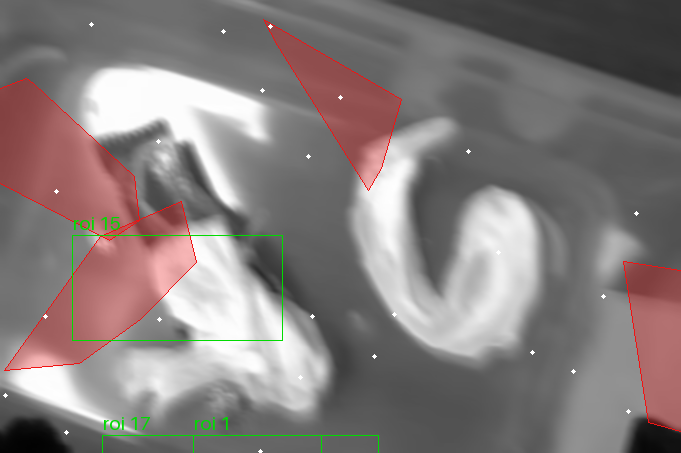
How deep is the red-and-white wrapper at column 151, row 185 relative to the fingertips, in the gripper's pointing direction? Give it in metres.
About 0.153 meters.
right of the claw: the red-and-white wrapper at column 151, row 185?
Nope.
